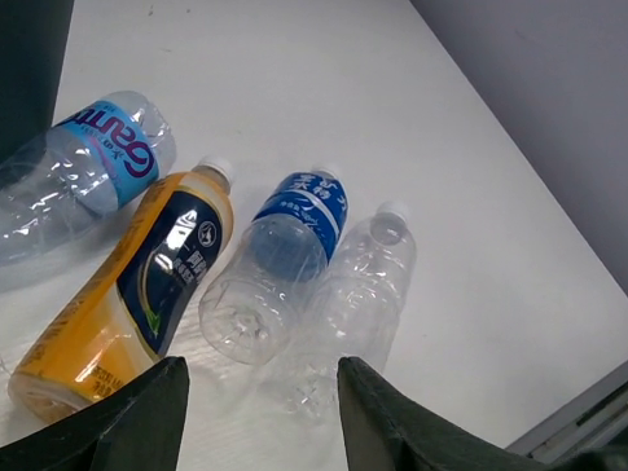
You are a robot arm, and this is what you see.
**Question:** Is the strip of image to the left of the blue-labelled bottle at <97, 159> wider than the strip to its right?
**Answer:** no

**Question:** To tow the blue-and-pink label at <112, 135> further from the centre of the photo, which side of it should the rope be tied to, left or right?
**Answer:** left

